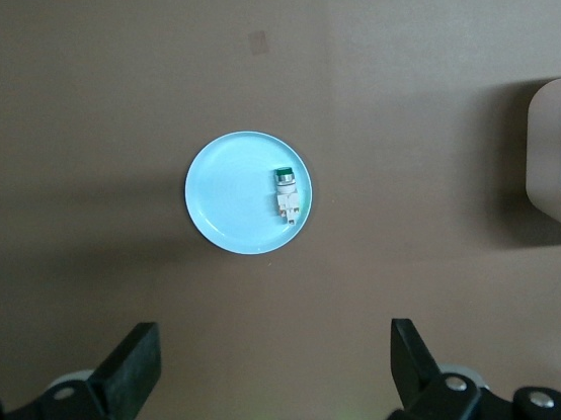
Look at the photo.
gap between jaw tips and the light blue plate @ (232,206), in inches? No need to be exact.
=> ~17 inches.
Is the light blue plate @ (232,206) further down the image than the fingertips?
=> No.
